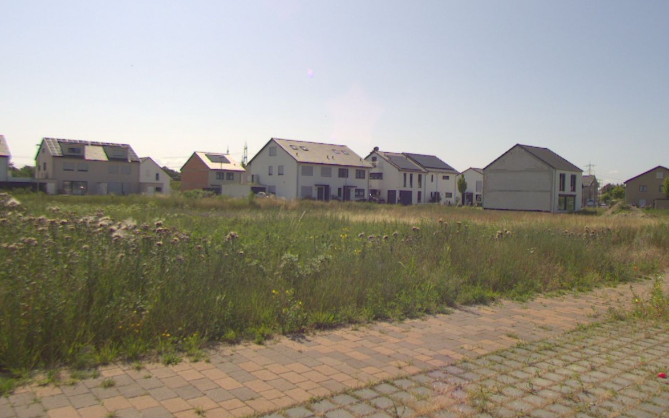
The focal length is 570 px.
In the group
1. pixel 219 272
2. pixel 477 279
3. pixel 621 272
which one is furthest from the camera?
pixel 621 272

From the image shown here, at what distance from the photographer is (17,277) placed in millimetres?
4791

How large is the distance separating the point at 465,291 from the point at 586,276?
10.0 ft

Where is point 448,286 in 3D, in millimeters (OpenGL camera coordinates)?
(1550, -1008, -7632)

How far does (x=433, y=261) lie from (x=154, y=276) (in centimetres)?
424

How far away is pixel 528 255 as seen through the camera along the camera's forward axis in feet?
31.0

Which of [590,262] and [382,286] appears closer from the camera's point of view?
[382,286]

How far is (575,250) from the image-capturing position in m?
10.3

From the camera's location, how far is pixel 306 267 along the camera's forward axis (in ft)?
21.6

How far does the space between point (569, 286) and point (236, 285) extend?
221 inches

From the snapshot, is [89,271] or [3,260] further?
[89,271]

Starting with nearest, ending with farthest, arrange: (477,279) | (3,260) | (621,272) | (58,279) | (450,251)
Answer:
(3,260) → (58,279) → (477,279) → (450,251) → (621,272)

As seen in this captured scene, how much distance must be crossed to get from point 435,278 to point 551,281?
7.79ft

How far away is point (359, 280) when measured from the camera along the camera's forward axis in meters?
6.83

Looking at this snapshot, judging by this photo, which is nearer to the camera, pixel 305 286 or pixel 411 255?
pixel 305 286

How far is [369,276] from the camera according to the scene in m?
7.06

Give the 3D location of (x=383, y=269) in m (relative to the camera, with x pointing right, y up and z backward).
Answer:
(0.64, -0.76, -7.35)

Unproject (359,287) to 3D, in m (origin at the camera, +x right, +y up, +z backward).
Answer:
(0.31, -0.90, -6.78)

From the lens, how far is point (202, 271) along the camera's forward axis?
19.6 ft

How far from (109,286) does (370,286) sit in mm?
2853

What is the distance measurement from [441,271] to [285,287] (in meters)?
2.43

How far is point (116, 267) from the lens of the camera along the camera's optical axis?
5.42m

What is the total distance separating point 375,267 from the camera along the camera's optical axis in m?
7.16
